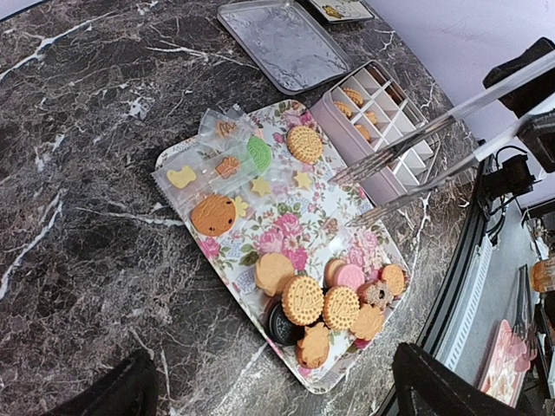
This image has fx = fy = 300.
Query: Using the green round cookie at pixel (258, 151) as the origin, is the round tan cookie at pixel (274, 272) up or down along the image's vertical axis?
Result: down
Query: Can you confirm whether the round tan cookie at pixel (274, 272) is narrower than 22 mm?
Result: no
